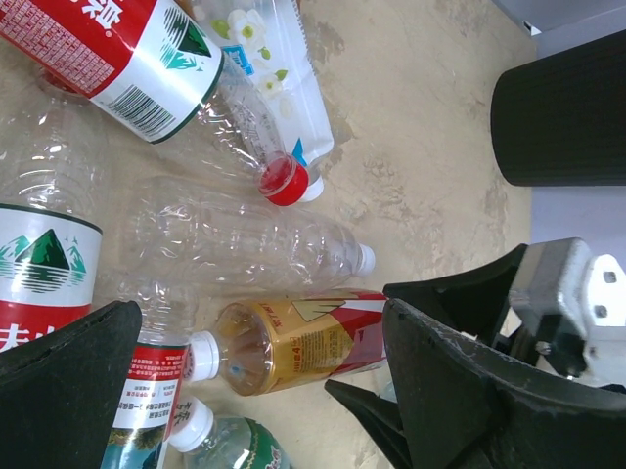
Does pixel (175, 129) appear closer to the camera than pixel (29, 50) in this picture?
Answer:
no
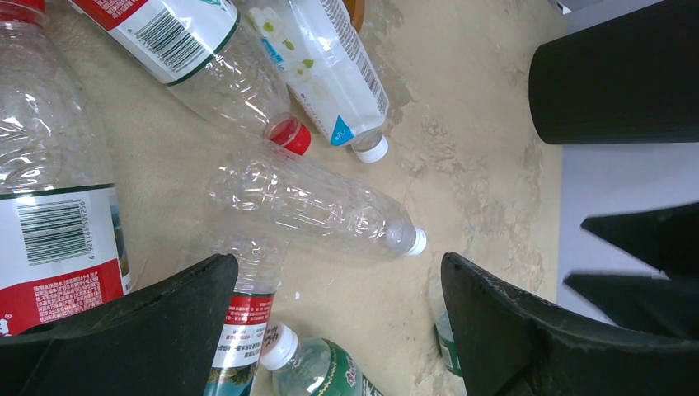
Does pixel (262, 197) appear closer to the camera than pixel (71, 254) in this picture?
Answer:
no
